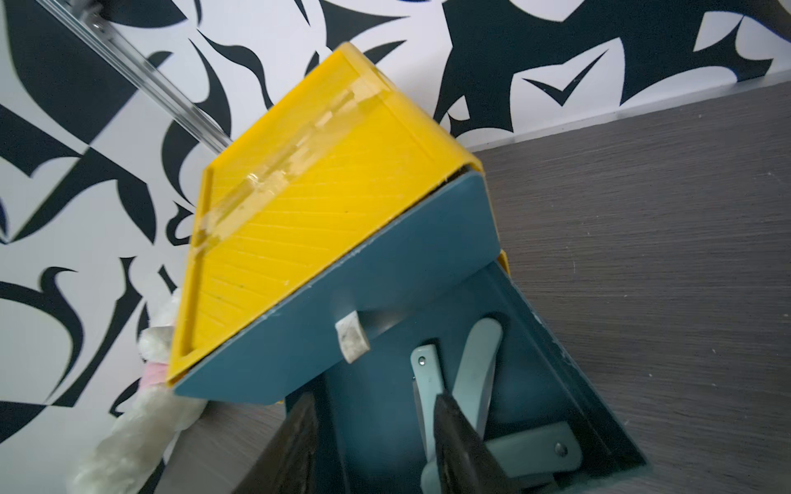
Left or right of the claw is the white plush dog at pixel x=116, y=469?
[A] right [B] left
B
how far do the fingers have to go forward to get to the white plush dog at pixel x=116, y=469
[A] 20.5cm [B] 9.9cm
B
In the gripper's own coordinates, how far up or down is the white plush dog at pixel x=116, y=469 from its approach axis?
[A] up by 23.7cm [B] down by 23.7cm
B
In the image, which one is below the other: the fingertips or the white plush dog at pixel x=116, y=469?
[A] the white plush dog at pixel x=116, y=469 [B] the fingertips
A
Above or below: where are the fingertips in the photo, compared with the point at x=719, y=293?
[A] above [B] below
B
